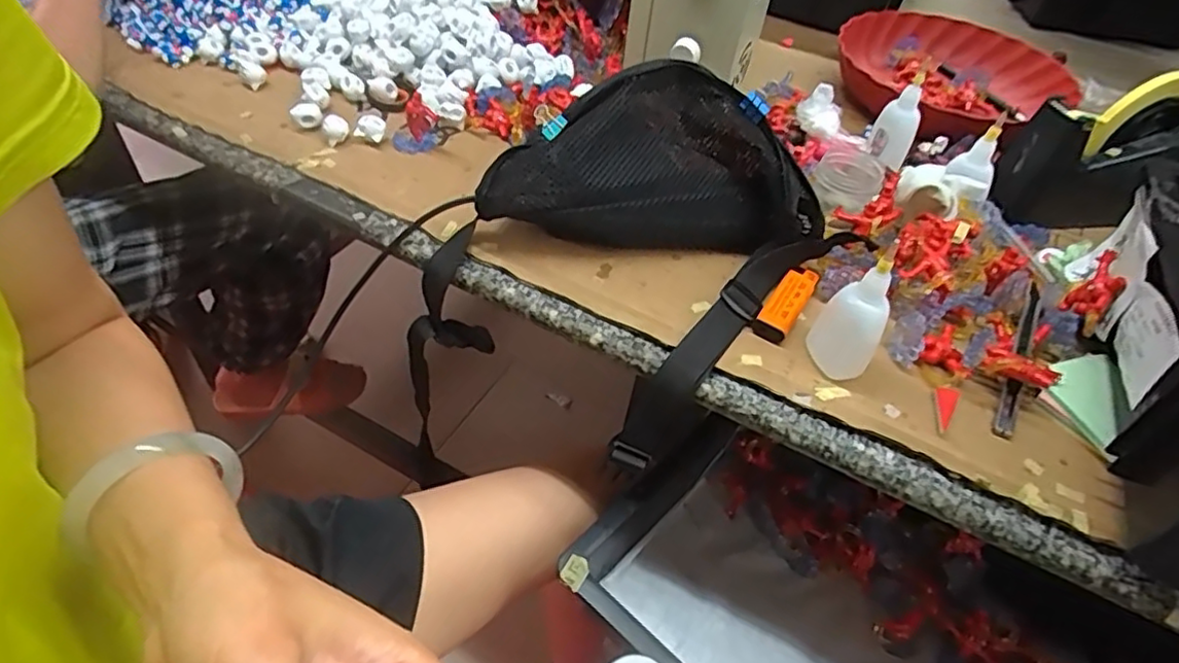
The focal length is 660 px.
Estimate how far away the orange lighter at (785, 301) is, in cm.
47.5
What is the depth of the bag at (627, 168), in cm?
49.8
